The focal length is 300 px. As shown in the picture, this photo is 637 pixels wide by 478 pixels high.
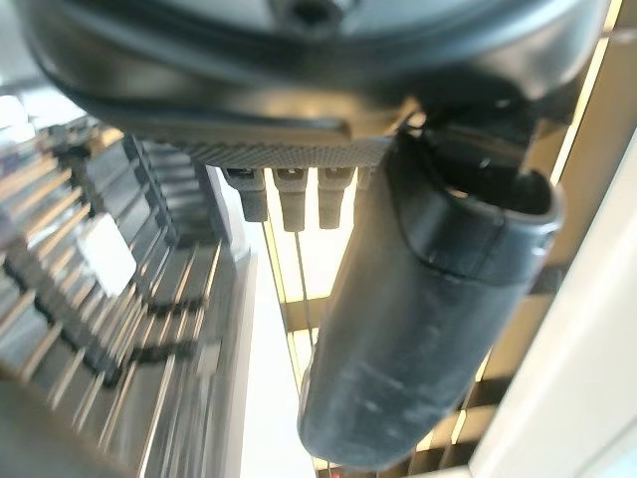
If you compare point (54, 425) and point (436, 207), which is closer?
point (436, 207)

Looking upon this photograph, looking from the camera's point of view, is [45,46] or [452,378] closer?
[45,46]

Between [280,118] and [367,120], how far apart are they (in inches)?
0.59

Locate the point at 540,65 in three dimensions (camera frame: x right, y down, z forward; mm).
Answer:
(32, -28, 45)

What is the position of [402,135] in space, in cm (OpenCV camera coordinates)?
(1.3, -2.2, 5.7)

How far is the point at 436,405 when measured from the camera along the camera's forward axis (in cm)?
6.8

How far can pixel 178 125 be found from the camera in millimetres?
52

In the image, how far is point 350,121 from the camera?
0.052 meters

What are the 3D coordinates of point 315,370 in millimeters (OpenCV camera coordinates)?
(-4, 32, 81)

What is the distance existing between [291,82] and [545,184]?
50 mm

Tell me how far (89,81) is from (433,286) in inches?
2.47

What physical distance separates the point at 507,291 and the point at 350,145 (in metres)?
0.046

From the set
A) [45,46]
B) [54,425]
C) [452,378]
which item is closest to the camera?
[45,46]

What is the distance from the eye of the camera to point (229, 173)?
112mm

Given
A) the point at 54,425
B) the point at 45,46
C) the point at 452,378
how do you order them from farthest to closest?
the point at 54,425
the point at 452,378
the point at 45,46

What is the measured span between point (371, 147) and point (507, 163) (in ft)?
0.100

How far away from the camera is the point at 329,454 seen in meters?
0.086

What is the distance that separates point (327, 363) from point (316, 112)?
56 mm

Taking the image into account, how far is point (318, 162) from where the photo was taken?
0.084 m

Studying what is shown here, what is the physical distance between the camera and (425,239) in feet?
0.162

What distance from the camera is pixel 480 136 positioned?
0.053 m

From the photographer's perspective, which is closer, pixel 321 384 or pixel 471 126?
pixel 471 126

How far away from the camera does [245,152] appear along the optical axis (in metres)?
0.079
